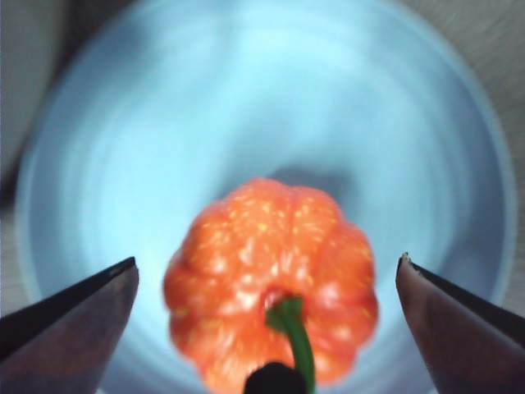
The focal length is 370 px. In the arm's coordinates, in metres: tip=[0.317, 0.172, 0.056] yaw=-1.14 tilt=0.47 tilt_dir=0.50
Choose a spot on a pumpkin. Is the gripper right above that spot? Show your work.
Pumpkin: at (270, 279)
Going straight down, the gripper lands at: (268, 267)
Error right in the image ≈ 0.001 m
Error up in the image ≈ -0.002 m
Image right, in the arm's axes = (cos(yaw), sin(yaw)) = (cos(-1.14), sin(-1.14)) = (0.418, -0.909)
Image up, in the arm's axes = (-sin(yaw), cos(yaw)) = (0.909, 0.418)
Move = error right × image right + error up × image up = 0.001 × (0.418, -0.909) + (-0.002) × (0.909, 0.418) = (-0.001, -0.002) m
Target = tip + move = (0.317, 0.172) + (-0.001, -0.002) = (0.316, 0.170) m
Distance to move = √((-0.001)² + (-0.002)²) = 0.002 m
Lined up (within 0.02 m)? 0.002 < 0.02, so yes
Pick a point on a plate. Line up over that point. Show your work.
Plate: at (247, 106)
Going straight down, the gripper lands at: (268, 267)
Error right in the image ≈ -0.012 m
Error up in the image ≈ 0.073 m
Image right, in the arm's axes = (cos(yaw), sin(yaw)) = (cos(-1.14), sin(-1.14)) = (0.418, -0.909)
Image up, in the arm's axes = (-sin(yaw), cos(yaw)) = (0.909, 0.418)
Move = error right × image right + error up × image up = -0.012 × (0.418, -0.909) + 0.073 × (0.909, 0.418) = (0.061, 0.041) m
Target = tip + move = (0.317, 0.172) + (0.061, 0.041) = (0.378, 0.213) m
Distance to move = √(0.061² + 0.041²) = 0.073 m
Already lined up (within 0.02 m)? 0.073 ≥ 0.02, so no
